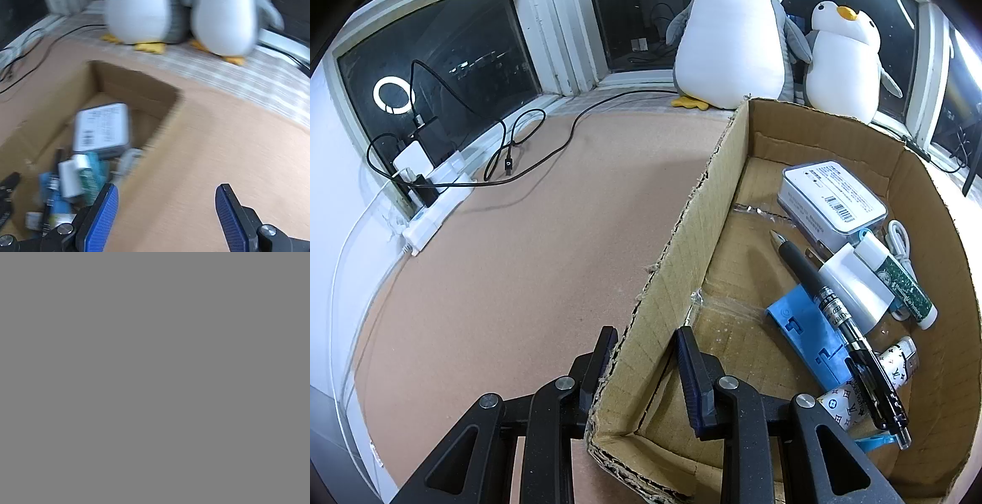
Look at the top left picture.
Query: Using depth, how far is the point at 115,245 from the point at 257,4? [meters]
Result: 0.384 meters.
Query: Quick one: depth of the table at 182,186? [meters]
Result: 0.239 meters.
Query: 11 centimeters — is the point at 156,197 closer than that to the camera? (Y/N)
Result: N.
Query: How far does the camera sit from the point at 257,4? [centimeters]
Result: 26.3 centimeters.
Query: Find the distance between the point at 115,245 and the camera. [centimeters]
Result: 20.7 centimeters.
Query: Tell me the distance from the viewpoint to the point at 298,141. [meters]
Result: 0.248 meters.
